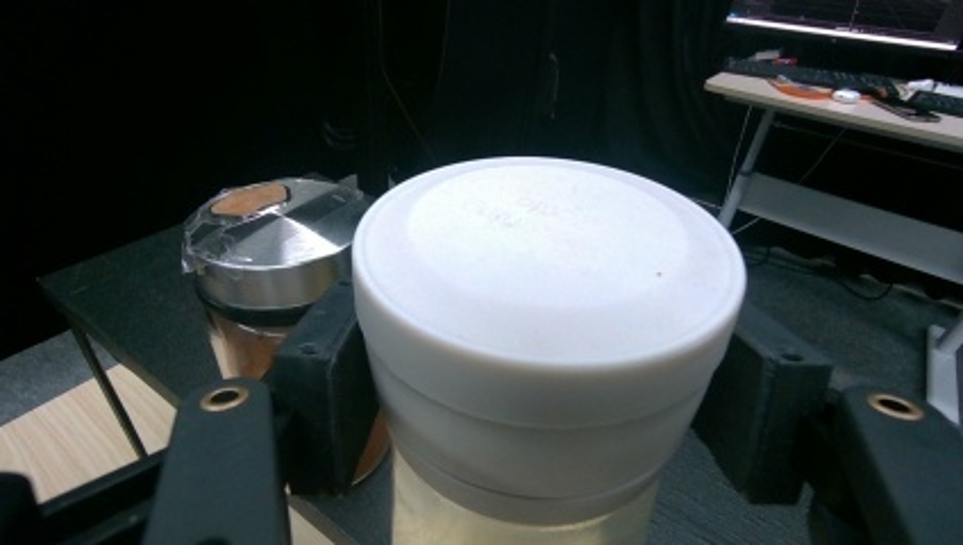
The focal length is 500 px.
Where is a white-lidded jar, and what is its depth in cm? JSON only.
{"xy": [550, 278], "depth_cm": 6.6}
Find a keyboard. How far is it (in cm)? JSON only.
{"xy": [877, 85], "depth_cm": 141.3}
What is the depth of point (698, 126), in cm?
208.0
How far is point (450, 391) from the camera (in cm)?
6.1
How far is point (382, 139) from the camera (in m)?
1.616
